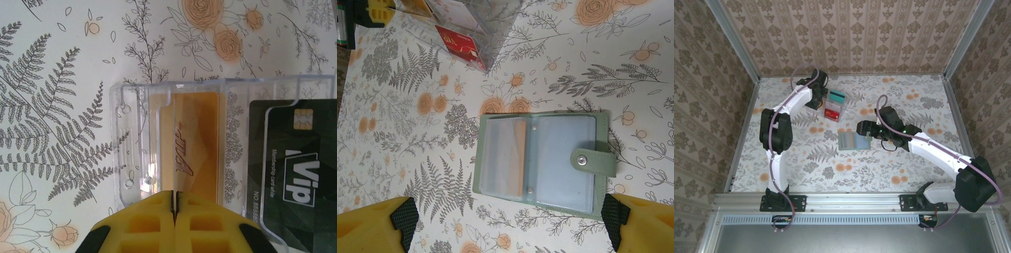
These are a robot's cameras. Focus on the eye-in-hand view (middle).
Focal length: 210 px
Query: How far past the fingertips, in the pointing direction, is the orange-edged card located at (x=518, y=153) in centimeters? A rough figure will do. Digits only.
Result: 13
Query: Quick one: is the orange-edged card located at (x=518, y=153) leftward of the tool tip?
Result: no
